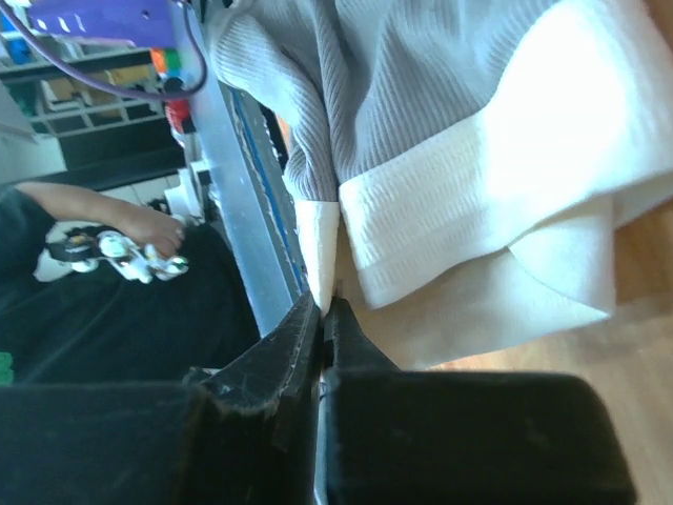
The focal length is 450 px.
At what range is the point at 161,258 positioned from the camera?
0.94 metres

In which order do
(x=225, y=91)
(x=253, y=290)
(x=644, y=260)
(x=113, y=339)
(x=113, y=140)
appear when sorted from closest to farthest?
1. (x=644, y=260)
2. (x=225, y=91)
3. (x=253, y=290)
4. (x=113, y=339)
5. (x=113, y=140)

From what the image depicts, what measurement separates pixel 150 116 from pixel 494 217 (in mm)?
5359

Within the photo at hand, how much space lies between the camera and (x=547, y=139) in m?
0.09

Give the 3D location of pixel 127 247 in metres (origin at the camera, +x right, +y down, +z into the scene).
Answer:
(-0.417, -0.009, 0.905)

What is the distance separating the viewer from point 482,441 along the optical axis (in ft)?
0.10

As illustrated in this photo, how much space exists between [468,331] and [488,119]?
0.06 metres

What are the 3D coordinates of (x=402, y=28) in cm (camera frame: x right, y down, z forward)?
(1.8, -6.0, 12.0)

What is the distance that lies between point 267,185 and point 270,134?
2.53 inches

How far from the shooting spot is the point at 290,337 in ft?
0.34

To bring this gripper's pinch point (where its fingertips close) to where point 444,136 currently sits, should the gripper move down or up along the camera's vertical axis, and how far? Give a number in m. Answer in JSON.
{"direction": "up", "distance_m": 0.046}

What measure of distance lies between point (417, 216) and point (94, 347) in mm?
916

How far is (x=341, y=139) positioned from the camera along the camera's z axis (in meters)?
0.13

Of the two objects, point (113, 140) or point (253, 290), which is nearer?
point (253, 290)

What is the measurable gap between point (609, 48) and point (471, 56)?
0.124 ft

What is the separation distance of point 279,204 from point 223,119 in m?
0.20

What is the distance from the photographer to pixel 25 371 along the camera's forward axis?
817 mm

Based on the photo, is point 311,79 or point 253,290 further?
point 253,290

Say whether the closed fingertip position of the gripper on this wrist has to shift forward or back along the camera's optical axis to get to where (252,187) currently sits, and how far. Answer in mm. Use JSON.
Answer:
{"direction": "forward", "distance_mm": 332}

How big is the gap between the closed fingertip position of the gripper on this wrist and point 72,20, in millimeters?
794

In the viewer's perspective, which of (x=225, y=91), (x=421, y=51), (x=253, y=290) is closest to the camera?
(x=421, y=51)

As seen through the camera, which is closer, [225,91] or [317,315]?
[317,315]

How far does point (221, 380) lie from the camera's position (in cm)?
8.0

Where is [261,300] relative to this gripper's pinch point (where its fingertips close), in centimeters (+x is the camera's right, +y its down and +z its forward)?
(-11.5, 5.9, 57.0)

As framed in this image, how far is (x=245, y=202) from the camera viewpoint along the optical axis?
1.866ft

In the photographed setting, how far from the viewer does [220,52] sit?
0.482 feet

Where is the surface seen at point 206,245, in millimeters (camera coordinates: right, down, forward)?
(-296, -16, 1034)
